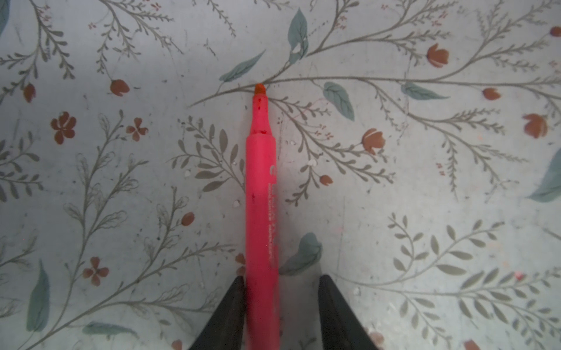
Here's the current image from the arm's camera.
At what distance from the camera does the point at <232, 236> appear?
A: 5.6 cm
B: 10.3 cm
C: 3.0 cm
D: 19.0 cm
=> B
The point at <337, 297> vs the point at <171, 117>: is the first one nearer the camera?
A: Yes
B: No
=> A
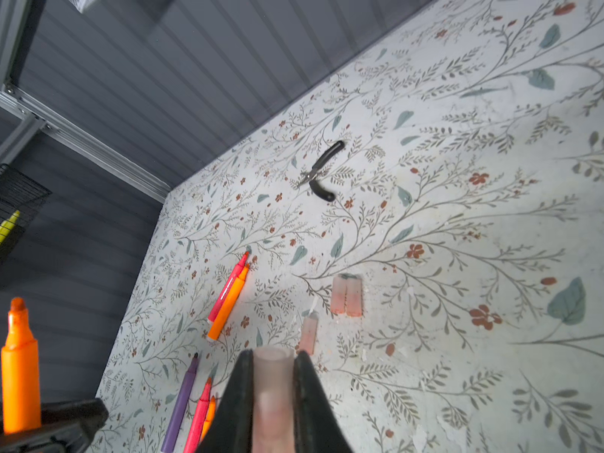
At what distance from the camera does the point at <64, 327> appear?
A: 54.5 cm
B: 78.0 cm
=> A
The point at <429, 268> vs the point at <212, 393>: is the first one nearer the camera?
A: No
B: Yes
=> B
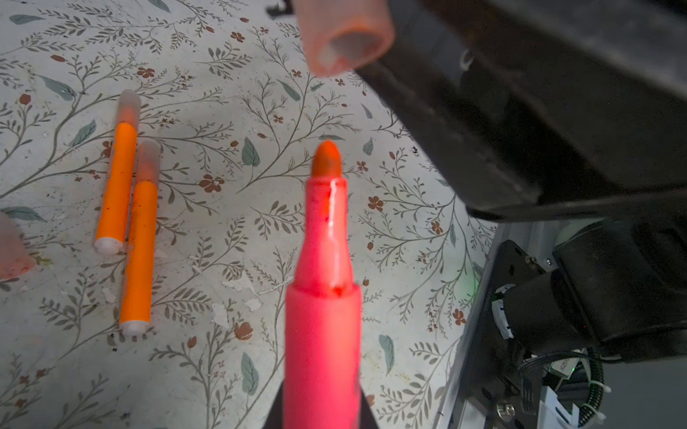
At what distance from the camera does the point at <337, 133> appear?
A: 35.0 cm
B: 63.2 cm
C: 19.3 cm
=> A
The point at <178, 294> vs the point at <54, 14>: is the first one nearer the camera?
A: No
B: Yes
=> B
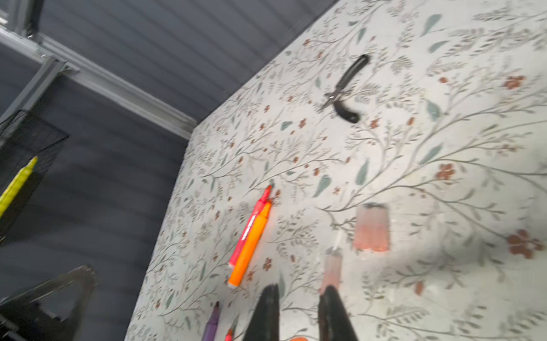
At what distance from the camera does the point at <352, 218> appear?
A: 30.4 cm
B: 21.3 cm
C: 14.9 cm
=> A
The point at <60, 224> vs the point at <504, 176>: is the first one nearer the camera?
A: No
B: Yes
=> A
